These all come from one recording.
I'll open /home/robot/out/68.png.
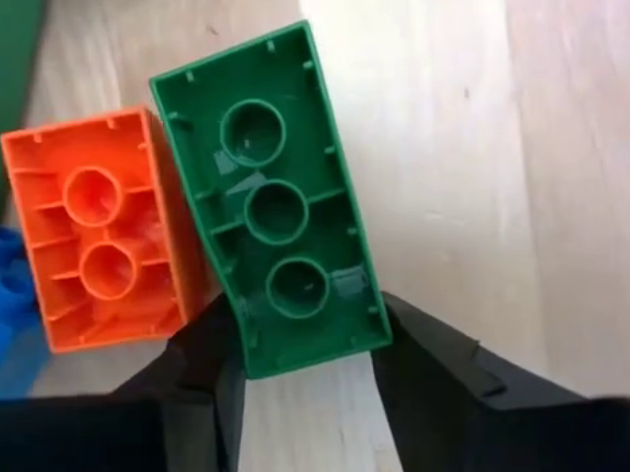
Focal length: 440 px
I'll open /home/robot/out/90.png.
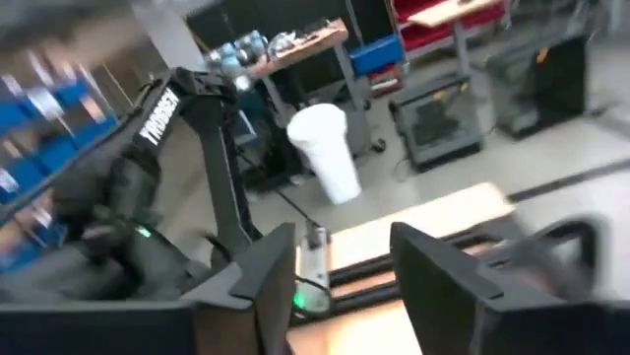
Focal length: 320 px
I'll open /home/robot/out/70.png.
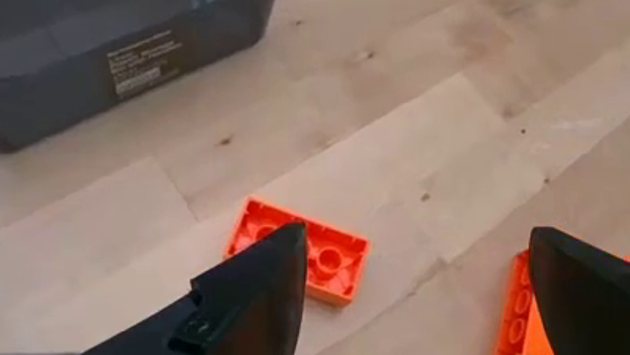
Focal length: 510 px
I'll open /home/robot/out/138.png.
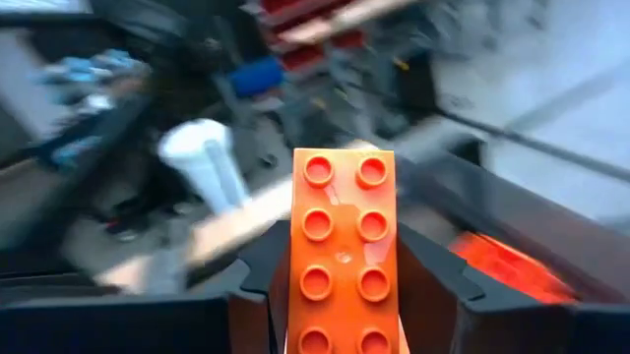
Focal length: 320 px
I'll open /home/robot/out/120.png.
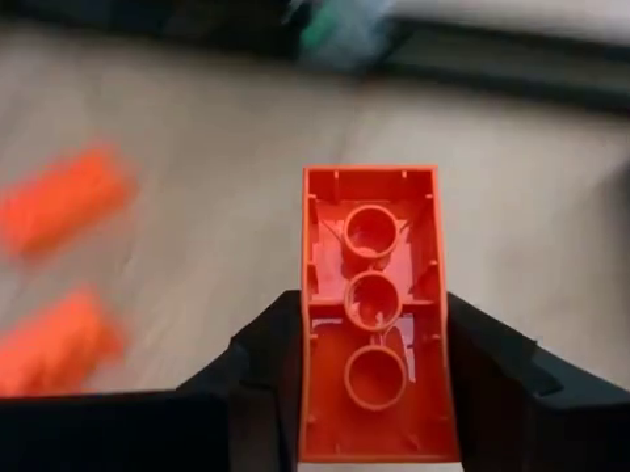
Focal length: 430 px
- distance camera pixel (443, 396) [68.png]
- Maybe 2.8 inches.
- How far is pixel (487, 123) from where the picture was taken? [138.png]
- About 78.9 inches.
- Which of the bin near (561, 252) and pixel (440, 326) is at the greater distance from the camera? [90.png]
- The bin near (561, 252), it's more distant.
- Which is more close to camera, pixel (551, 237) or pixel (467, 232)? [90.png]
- Pixel (551, 237), by the look of it.
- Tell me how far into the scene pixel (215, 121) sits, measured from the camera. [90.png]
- Its depth is about 18.7 inches.
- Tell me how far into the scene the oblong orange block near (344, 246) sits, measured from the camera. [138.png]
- Somewhere near 3.6 inches.
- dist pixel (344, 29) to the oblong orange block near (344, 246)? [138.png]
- Around 110.5 inches.
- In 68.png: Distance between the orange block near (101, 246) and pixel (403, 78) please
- Best guess: 3.1 inches.
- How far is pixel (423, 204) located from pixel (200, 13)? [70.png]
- Somewhere around 6.3 inches.
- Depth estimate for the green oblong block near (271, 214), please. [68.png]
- I'd say 3.4 inches.
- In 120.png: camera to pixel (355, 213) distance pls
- Depth: 4.0 inches.
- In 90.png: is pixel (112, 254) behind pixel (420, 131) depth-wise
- No.
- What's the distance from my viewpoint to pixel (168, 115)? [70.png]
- Roughly 11.7 inches from the viewpoint.
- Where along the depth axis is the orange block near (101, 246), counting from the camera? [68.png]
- 3.2 inches or so.
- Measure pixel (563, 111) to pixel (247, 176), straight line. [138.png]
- Somewhere around 82.2 inches.
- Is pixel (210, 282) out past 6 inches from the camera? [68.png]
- No.
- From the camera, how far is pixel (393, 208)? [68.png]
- Pixel (393, 208) sits about 4.3 inches away.
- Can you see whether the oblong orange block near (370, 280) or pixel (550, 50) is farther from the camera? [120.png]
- That's pixel (550, 50).
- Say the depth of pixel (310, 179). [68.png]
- It's 3.3 inches away.
